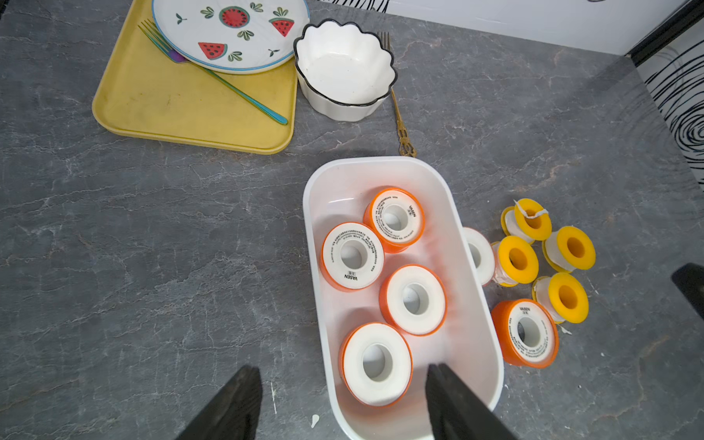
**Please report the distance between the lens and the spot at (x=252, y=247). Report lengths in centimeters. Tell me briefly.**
The z-distance from the camera to the spot at (x=252, y=247) is 28.8 centimeters.

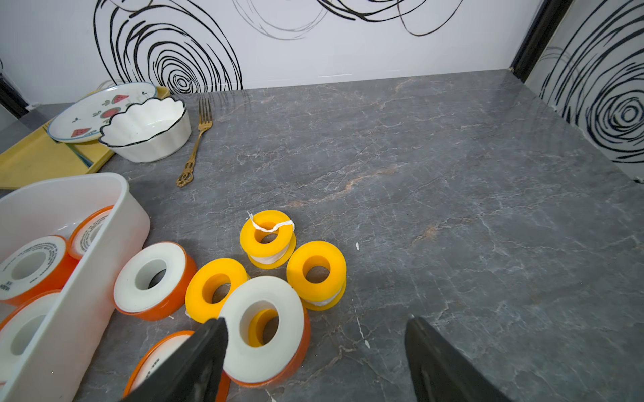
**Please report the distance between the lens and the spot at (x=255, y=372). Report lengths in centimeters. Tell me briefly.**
The z-distance from the camera to the spot at (x=255, y=372) is 15.3 centimeters.

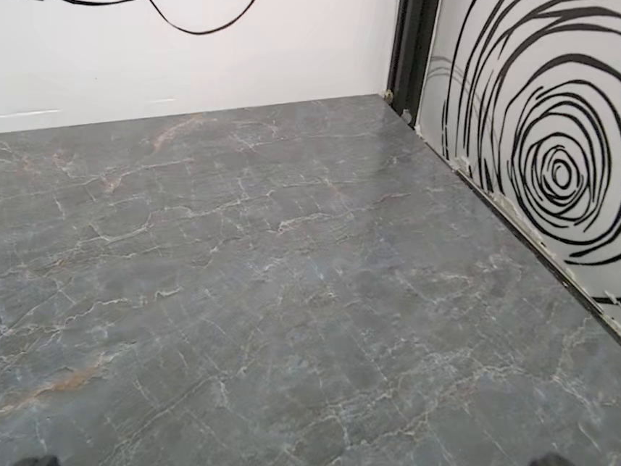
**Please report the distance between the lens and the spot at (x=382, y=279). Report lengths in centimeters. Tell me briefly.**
The z-distance from the camera to the spot at (x=382, y=279) is 30.6 centimeters.

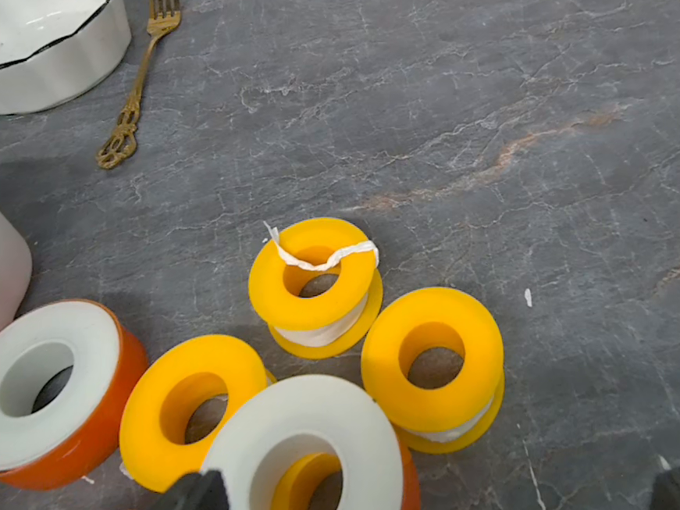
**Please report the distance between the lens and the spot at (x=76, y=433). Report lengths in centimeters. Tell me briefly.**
The z-distance from the camera to the spot at (x=76, y=433) is 23.8 centimeters.

